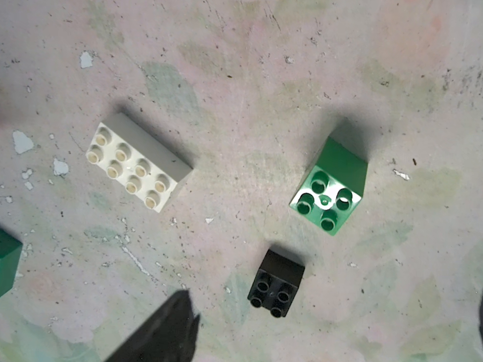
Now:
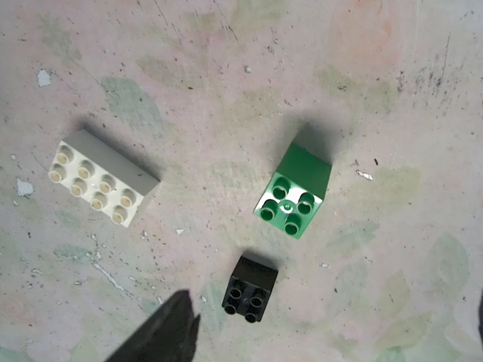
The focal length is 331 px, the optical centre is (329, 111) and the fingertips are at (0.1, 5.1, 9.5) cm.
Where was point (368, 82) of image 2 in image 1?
[412, 79]
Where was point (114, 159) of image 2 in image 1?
[150, 143]
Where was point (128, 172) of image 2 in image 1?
[163, 158]
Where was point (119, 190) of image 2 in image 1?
[154, 175]
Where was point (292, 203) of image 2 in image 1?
[330, 198]
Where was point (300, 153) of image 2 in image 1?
[336, 149]
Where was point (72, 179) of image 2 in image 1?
[109, 161]
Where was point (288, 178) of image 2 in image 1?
[327, 172]
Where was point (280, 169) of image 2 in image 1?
[318, 164]
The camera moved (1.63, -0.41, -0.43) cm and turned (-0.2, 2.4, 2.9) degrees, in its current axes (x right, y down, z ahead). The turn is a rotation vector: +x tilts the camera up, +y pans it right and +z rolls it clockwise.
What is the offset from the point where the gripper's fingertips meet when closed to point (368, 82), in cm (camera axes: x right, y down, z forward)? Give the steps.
Match in image 1: (412, 79)
Lens distortion: small
Corrected for the turn = (412, 79) rotated by (0.2, -2.4, -2.9) degrees = (396, 74)
Parallax in x = 396 - 368 = 28 px
Pixels from centre = 396 - 329 = 67 px
Depth = (focal length · move right - pixels from centre · move ahead) / parallax = (331 · 1.63 - 67 · (-0.43)) / 28 = (539.53 - (-28.81)) / 28 = 568.34 / 28 = 20.3 cm
Right of the camera = (x - centre x) · depth / focal length = (368 - 329) · 20.3 / 331 = 2.4 cm
Down from the camera = (y - centre y) · depth / focal length = (82 - 111) · 20.3 / 331 = -1.8 cm
Offset = (right, down, depth) - fingertips = (2.4, -1.8, 20.3) - (0.1, 5.1, 9.5) = (2.3, -6.9, 10.8) cm
Between the fingers? no
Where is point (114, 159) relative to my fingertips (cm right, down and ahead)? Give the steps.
Match in image 1: (150, 143)
Lens distortion: small
Corrected for the turn = (150, 143) rotated by (0.2, -2.4, -2.9) degrees = (134, 152)
Parallax in x = 134 - 114 = 20 px
Pixels from centre = 134 - 329 = -195 px
Depth = (focal length · move right - pixels from centre · move ahead) / parallax = (331 · 1.63 - (-195) · (-0.43)) / 20 = (539.53 - 83.85) / 20 = 455.68 / 20 = 22.8 cm
Right of the camera ≈ -14.8 cm
Down from the camera ≈ 3.0 cm
Offset = (right, down, depth) - fingertips = (-14.8, 3.0, 22.8) - (0.1, 5.1, 9.5) = (-14.9, -2.1, 13.3) cm
Between the fingers? no
